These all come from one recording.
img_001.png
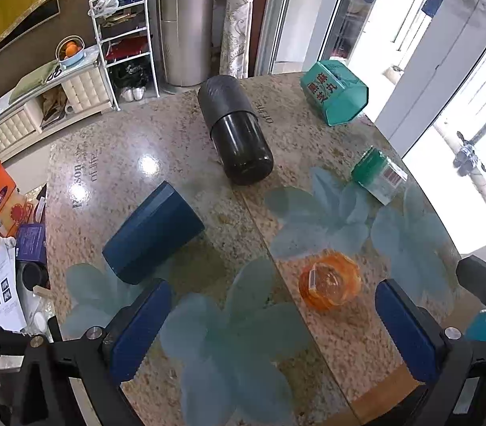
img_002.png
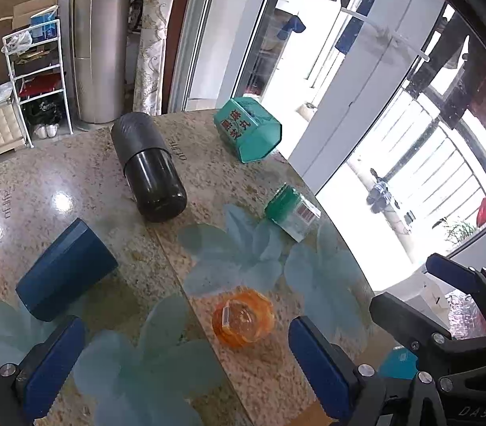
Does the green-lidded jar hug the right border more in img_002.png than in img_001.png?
no
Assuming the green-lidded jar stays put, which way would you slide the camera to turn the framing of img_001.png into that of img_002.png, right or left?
right
